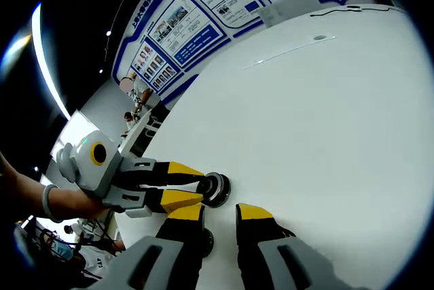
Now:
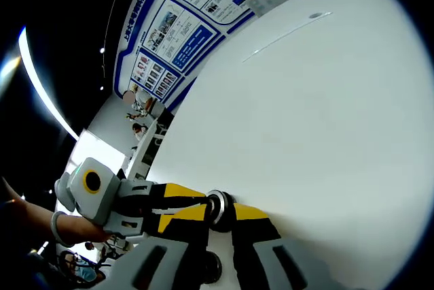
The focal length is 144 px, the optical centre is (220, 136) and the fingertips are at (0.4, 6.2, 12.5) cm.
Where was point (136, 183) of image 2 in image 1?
[138, 160]
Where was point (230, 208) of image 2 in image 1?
[226, 188]
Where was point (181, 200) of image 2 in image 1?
[183, 177]
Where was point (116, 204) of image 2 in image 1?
[117, 178]
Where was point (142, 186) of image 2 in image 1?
[145, 162]
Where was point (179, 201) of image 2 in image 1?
[181, 178]
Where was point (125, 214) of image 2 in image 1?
[127, 188]
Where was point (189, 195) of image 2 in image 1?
[190, 173]
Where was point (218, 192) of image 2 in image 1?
[216, 175]
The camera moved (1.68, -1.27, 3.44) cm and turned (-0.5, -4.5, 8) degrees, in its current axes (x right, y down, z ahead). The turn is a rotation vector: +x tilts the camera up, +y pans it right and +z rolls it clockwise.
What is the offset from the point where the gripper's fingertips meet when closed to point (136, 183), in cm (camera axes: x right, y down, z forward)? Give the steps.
Match in image 1: (138, 160)
Lens distortion: too large to triangulate
Depth: about 16.0 cm
Right of the camera: about -11.1 cm
Down from the camera: about 6.2 cm
Offset = (right, down, depth) - fingertips = (-11.1, 6.2, 16.0) - (0.4, 6.2, 12.5) = (-11.5, 0.0, 3.5) cm
Between the fingers? no
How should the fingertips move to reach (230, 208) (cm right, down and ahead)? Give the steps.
Match in image 1: (226, 188)
Lens distortion: too large to triangulate
Depth: about 12.4 cm
Right of the camera: about 1.0 cm
Down from the camera: about 6.8 cm
Offset = (right, down, depth) - fingertips = (1.0, 6.8, 12.4) - (0.4, 6.2, 12.5) = (0.6, 0.6, -0.1) cm
Between the fingers? yes
